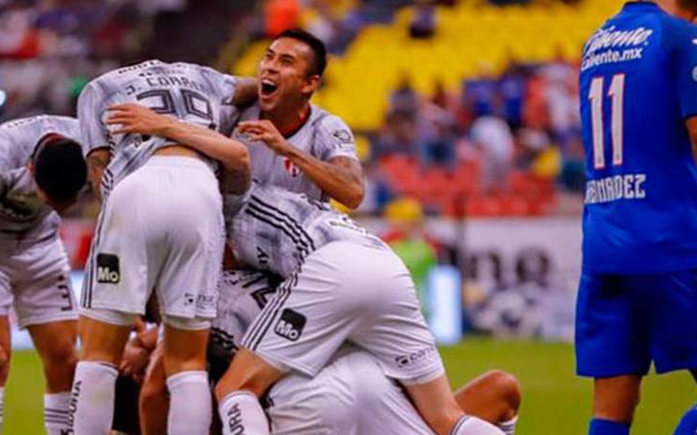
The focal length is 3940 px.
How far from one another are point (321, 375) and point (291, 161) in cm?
114

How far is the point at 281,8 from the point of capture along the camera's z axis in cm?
6535

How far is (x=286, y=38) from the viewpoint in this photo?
715 inches

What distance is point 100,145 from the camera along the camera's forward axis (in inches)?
691

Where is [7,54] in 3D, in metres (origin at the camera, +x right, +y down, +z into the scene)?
(-5.56, -2.66, 64.16)

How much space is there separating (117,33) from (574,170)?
49.3 feet

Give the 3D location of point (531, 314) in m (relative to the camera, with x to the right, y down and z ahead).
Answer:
(2.25, 1.19, 48.49)

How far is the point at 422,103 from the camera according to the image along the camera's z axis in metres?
59.6

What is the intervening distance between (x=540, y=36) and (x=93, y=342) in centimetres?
4665

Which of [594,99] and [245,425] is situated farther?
[245,425]

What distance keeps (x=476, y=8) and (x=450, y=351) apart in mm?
22473

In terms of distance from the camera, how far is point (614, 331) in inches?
527

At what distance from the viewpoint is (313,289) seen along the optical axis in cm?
1706

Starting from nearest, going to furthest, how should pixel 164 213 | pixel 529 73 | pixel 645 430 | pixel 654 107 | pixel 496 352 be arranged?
1. pixel 654 107
2. pixel 164 213
3. pixel 645 430
4. pixel 496 352
5. pixel 529 73

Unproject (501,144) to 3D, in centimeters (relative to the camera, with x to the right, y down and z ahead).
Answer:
(219, -105, 5655)

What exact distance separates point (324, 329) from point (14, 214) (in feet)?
9.68

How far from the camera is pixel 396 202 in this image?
50599 mm

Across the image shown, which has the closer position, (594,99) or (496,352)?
(594,99)

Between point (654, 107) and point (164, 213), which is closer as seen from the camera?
point (654, 107)

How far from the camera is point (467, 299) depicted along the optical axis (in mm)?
48555

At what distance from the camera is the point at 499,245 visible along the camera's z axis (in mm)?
48187

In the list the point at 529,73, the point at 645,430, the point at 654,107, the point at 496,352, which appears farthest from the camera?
the point at 529,73

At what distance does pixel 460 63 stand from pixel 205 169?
45.7m
